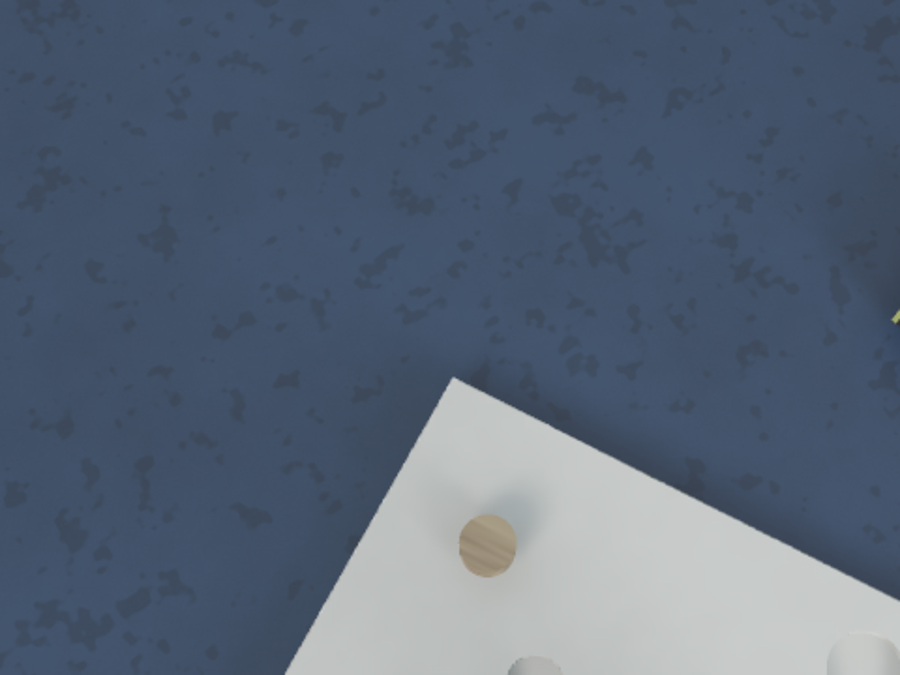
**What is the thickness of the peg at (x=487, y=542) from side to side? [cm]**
Around 1.6 cm

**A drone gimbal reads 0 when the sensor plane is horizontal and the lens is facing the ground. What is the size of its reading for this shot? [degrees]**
Around 20 degrees

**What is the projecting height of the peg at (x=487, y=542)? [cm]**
Around 0.8 cm

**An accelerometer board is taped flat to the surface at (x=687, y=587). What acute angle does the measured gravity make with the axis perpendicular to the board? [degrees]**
Around 0 degrees

